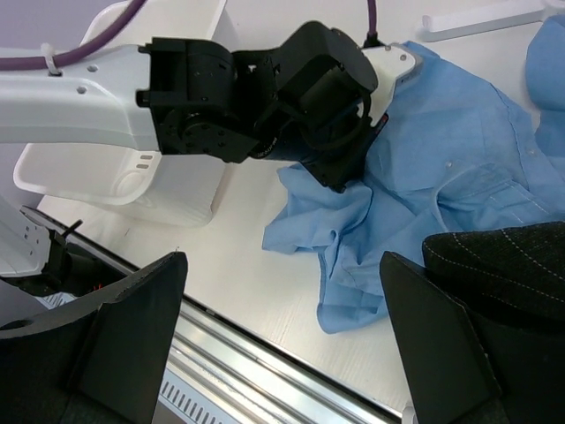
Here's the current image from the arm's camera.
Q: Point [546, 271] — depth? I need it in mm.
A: About 75 mm
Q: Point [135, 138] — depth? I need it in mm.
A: About 261 mm
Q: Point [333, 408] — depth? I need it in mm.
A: About 394 mm
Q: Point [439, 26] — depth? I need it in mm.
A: About 504 mm
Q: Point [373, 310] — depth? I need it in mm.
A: About 395 mm
